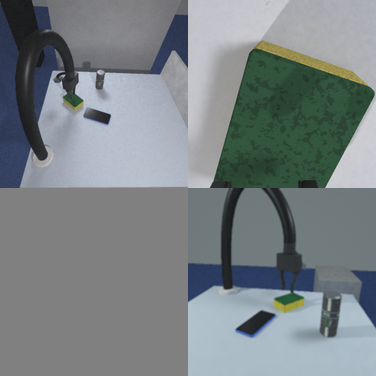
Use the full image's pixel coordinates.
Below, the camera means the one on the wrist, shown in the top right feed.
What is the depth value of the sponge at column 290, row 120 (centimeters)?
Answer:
12.0 cm
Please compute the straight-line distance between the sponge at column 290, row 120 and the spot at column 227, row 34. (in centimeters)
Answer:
7.2 cm
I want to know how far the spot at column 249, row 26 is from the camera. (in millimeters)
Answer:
139 mm
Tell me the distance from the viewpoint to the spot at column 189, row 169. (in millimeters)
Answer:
184 mm
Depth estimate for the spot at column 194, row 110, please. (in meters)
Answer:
0.163 m
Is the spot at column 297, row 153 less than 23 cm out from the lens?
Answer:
yes
